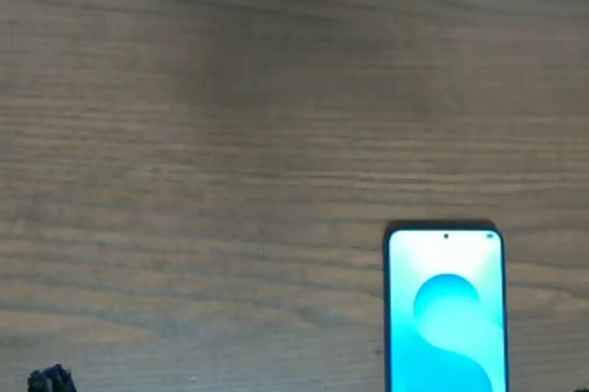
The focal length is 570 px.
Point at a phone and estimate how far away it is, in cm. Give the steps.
Location: (443, 257)
Edges: (387, 359), (507, 356)
Size in the image = √((507 − 387)² + (359 − 356)²) = 120 px
Physical size ≈ 7.5 cm
Distance = focal length × physical size / size in the image = 570 × 7.5 / 120 = 35.6 cm
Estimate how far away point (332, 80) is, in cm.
35.0
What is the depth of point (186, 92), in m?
0.33
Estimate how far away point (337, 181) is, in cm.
34.4
